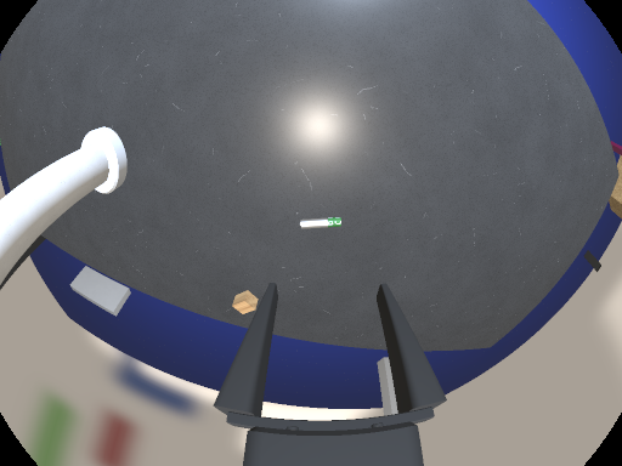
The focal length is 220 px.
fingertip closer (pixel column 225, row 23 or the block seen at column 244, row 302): the block seen at column 244, row 302
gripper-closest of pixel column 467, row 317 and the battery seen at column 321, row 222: the battery seen at column 321, row 222
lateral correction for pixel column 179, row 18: left
